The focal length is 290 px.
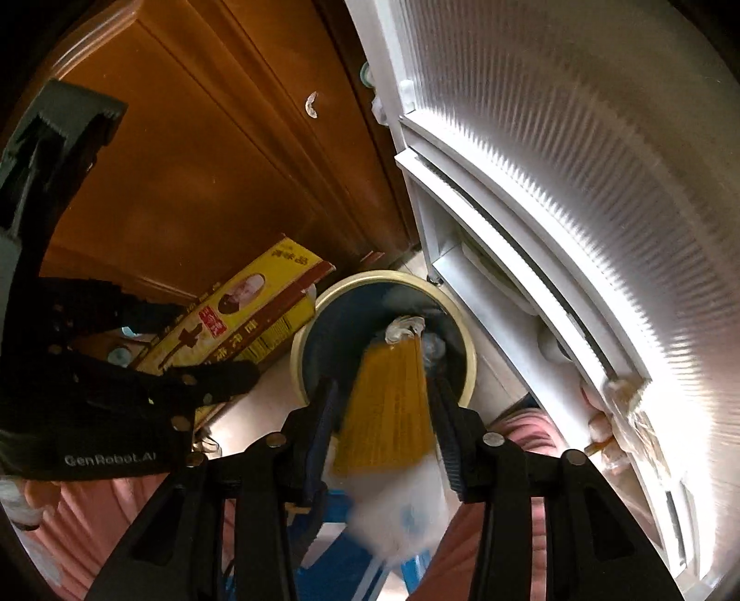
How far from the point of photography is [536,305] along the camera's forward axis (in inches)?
6.49

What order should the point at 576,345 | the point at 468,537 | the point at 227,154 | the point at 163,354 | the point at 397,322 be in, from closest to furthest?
1. the point at 163,354
2. the point at 576,345
3. the point at 227,154
4. the point at 468,537
5. the point at 397,322

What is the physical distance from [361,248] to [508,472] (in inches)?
16.19

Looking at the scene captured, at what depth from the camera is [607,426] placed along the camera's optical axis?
324mm

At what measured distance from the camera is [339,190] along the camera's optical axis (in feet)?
0.987

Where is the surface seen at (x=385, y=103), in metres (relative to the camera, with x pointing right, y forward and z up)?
(0.002, 0.161, 0.152)

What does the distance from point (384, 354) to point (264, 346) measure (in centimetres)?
7.3

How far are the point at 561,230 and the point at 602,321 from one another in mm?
54

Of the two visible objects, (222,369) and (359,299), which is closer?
(222,369)

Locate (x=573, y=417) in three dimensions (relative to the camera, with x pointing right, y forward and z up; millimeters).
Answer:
(308, 366, -162)

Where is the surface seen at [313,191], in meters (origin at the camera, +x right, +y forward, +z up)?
(-0.074, 0.279, 0.135)

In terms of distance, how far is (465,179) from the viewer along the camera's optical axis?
0.163 metres

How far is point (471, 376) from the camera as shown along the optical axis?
0.303m

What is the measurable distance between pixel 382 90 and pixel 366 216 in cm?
22.7

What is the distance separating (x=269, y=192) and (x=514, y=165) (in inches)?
8.63

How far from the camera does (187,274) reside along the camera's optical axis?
9.91 inches

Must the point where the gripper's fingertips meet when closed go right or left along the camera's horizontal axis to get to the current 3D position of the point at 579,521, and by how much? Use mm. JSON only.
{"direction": "right", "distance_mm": 45}

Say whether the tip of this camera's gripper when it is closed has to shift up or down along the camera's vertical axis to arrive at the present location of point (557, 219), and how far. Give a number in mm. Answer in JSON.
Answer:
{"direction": "up", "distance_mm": 86}

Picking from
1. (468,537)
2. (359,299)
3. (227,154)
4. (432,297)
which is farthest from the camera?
(359,299)

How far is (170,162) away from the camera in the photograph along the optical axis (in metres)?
0.148

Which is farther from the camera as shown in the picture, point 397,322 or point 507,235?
point 397,322

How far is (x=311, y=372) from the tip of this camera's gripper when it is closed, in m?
0.290

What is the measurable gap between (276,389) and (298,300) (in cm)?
55.6

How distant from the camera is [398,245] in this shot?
0.499m

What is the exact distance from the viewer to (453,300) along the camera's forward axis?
532mm

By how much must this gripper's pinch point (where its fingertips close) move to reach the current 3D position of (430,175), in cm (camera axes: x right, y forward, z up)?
(3.4, 6.2, 14.2)

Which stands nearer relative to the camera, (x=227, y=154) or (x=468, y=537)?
(x=227, y=154)
